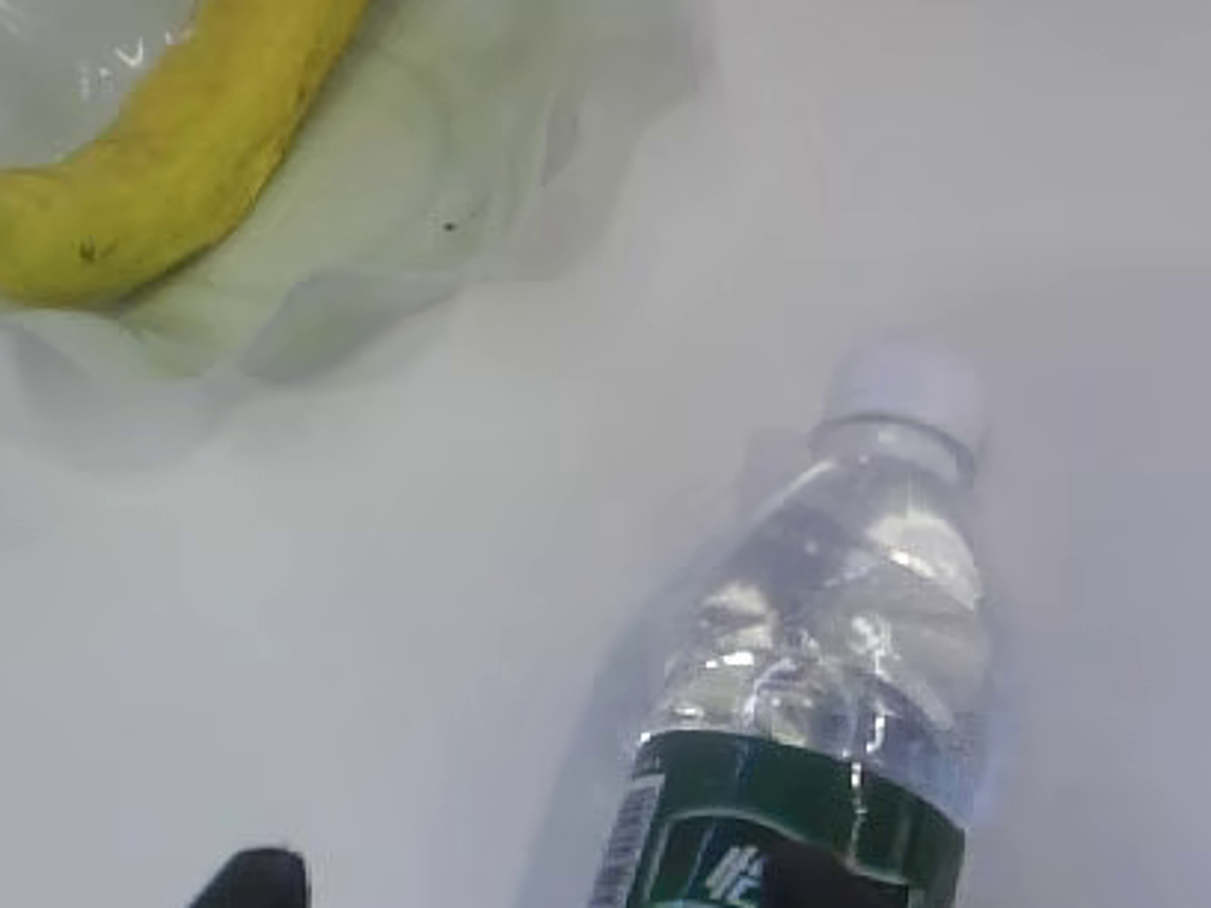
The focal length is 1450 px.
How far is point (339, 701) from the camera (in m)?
0.333
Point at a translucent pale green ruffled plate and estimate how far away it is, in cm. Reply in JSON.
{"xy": [535, 28], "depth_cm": 39.6}
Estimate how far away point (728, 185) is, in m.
0.376
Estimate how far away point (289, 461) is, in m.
0.367
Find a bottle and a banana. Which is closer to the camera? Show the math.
Bottle: pixel (817, 719), depth ≈ 24.9 cm
Banana: pixel (78, 229), depth ≈ 35.6 cm
Depths: 24.9 < 35.6
Closer to the camera: bottle
